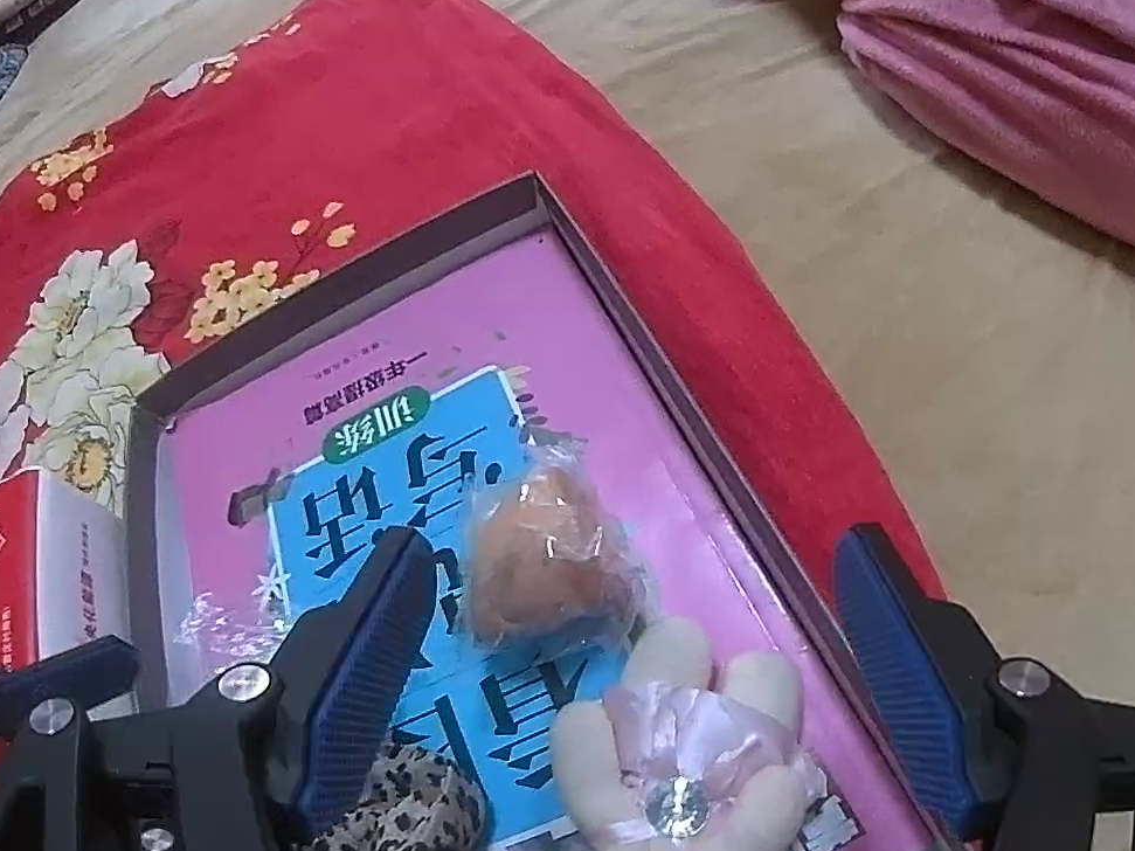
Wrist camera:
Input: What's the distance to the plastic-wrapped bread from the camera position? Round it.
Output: Approximately 0.18 metres.
